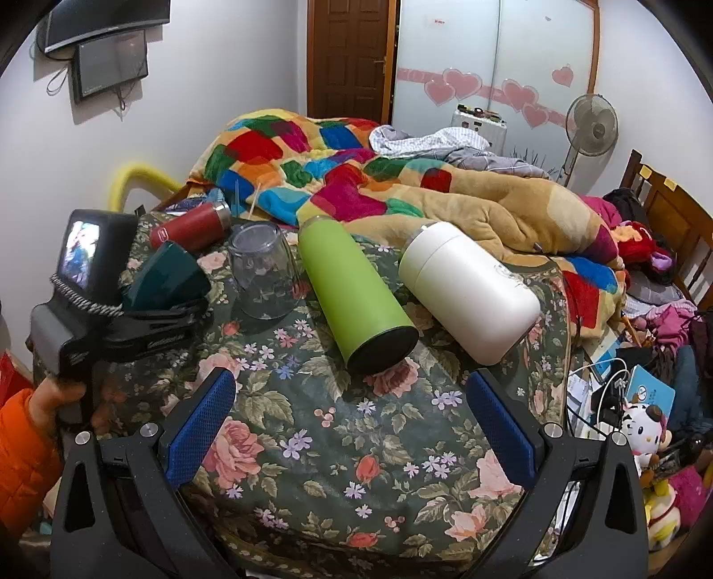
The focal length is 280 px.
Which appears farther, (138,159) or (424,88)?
(424,88)

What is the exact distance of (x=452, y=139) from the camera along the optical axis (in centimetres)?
78.2

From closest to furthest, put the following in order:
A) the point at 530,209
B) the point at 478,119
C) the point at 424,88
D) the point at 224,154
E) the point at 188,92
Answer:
the point at 530,209
the point at 224,154
the point at 188,92
the point at 478,119
the point at 424,88

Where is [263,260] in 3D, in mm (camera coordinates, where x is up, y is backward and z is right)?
(30, -237, -75)

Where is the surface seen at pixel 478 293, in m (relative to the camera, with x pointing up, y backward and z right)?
(0.001, -0.208, 0.107)

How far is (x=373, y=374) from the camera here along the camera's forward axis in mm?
239

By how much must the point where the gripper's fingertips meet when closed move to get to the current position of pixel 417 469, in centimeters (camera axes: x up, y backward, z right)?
(-10.2, -5.3, 5.4)

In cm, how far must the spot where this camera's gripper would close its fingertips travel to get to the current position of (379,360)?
10.0

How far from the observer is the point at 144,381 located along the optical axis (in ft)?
0.73

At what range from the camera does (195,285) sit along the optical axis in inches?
9.09

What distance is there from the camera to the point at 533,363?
27.7 centimetres

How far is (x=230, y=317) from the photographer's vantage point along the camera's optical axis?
28.1cm

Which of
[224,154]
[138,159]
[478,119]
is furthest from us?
[478,119]

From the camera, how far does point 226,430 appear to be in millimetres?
201

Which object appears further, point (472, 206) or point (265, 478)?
point (472, 206)

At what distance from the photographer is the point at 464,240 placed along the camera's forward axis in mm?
238

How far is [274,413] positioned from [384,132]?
1010 mm

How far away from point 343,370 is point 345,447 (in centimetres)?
7.1

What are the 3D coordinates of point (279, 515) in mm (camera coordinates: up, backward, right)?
(-170, -156, -53)

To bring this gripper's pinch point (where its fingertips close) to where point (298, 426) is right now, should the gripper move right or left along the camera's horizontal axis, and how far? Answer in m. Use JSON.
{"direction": "left", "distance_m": 0.042}

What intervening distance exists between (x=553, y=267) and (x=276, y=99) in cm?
249.4

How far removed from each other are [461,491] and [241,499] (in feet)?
0.57

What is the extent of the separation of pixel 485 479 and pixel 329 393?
15.7 centimetres

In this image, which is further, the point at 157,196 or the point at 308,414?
the point at 157,196

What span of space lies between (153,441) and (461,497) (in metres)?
0.22

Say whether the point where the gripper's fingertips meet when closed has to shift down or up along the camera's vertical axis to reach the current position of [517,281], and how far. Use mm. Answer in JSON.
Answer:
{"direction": "up", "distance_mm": 48}

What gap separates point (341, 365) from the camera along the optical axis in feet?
0.81
